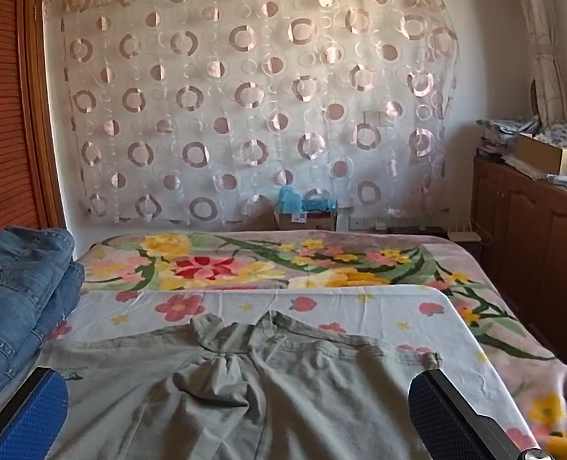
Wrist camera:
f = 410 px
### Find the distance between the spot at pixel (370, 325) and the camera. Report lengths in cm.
35.0 centimetres.

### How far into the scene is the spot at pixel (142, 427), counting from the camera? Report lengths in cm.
22.8 centimetres.

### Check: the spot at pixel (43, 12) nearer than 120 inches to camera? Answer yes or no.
Yes.

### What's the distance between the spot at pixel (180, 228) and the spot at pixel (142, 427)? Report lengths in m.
2.078 metres.

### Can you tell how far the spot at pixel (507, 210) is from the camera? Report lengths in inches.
68.9 inches.

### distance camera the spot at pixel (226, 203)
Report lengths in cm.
220.2 centimetres.

